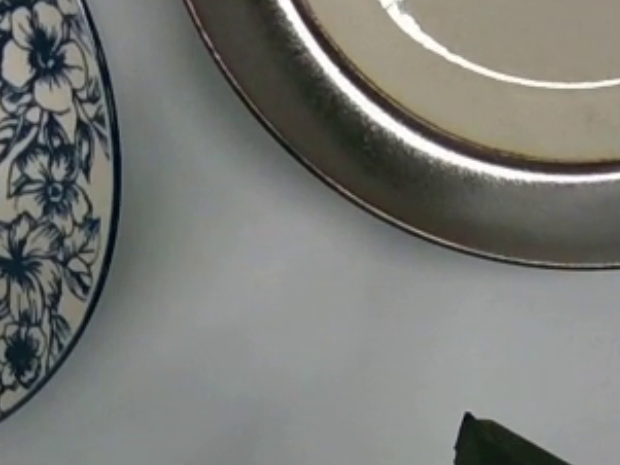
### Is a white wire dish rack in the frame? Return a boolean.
False

